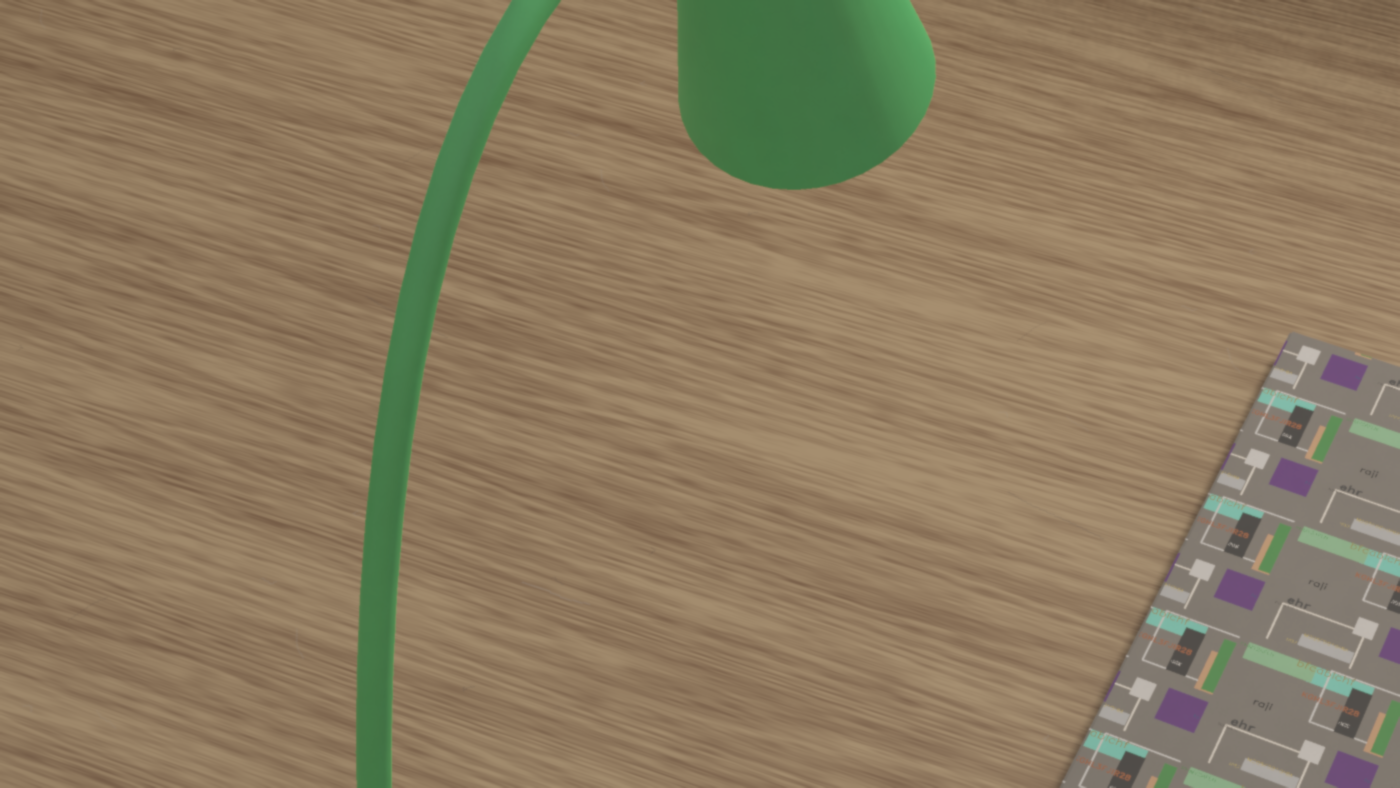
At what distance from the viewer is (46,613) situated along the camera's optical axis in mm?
1071

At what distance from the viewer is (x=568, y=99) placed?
1271 millimetres

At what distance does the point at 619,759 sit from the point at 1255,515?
9.94 inches

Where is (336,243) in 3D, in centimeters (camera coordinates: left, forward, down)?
(14.7, 120.7, -6.1)

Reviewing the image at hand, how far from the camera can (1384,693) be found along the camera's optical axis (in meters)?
1.035

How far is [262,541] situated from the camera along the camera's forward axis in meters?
1.096

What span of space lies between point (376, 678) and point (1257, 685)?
0.381 metres

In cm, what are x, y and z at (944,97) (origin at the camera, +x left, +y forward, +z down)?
(-10.4, 127.4, -12.6)

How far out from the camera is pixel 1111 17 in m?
1.312

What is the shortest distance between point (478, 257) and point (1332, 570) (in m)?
0.361

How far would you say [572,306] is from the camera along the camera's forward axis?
1183mm

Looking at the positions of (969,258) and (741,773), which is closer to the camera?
(741,773)

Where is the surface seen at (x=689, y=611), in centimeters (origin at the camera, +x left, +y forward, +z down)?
(0.4, 107.4, 7.8)

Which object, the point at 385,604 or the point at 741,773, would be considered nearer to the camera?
the point at 385,604

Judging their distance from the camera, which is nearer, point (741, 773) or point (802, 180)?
point (802, 180)

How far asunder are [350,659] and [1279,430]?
0.356m

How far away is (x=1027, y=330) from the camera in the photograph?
117.6cm

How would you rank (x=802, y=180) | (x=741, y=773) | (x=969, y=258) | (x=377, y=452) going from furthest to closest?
(x=969, y=258), (x=741, y=773), (x=802, y=180), (x=377, y=452)

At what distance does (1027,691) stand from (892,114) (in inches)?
12.09

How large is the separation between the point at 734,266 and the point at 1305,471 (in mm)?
243

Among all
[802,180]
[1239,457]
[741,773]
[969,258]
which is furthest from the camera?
[969,258]

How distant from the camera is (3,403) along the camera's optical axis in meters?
1.144

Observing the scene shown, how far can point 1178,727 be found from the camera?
3.359 ft
